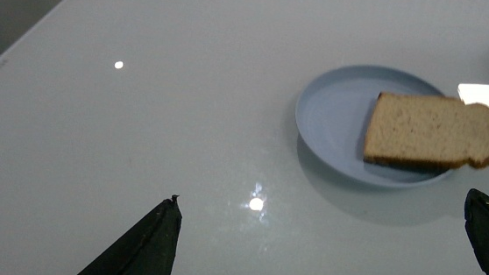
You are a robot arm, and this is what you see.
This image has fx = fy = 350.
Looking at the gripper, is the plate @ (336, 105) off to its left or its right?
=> Right.
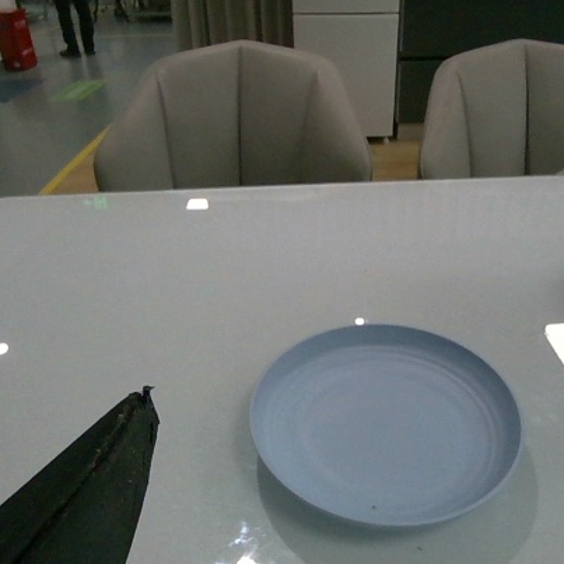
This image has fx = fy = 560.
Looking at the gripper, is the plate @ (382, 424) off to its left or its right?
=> Right.
